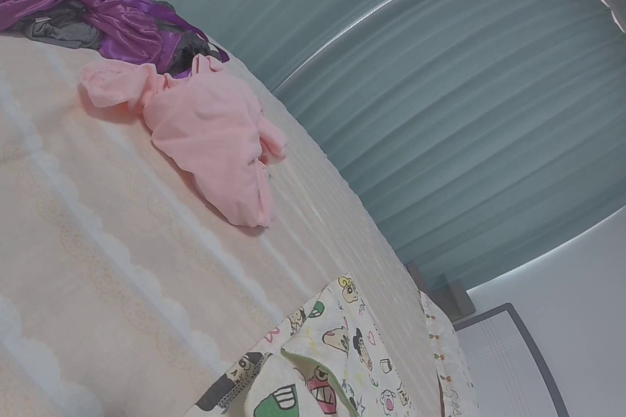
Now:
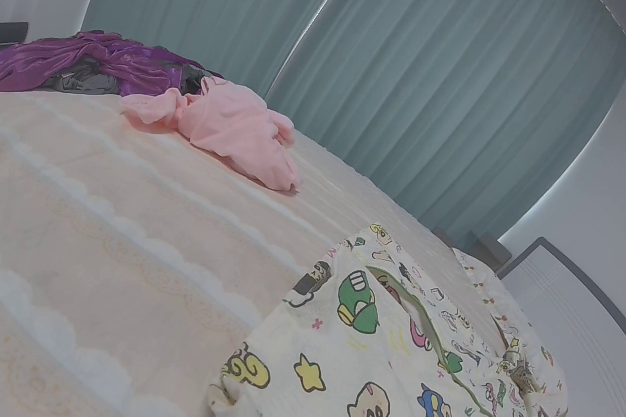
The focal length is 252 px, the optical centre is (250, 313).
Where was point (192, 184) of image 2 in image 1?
[117, 222]
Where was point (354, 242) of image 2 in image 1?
[309, 312]
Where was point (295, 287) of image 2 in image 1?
[200, 401]
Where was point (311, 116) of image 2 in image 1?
[323, 116]
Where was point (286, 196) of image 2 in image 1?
[247, 237]
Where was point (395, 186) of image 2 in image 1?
[384, 211]
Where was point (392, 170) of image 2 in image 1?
[387, 194]
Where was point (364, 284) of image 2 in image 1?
[293, 402]
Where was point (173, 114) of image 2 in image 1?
[138, 100]
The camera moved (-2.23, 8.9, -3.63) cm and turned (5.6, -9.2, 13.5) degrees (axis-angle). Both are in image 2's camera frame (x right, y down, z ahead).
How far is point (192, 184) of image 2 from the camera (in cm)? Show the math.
Same point in image 1: (117, 222)
Lens distortion: too large to triangulate
Depth: about 20.7 cm
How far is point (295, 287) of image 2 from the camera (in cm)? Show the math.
Same point in image 1: (200, 401)
Lens distortion: small
With the camera's turn undone = (200, 401) rotated by (-5.6, 9.2, -13.5) degrees = (265, 433)
Shift in y = 433 - 287 = 146 px
Pixels from centre = 433 - 313 = 120 px
Depth = (focal length * move down - pixels from centre * move ahead) / shift = (252 * 8.9 - 120 * (-3.63)) / 146 = (2242.8 - (-435.6)) / 146 = 2678.4 / 146 = 18.3 cm
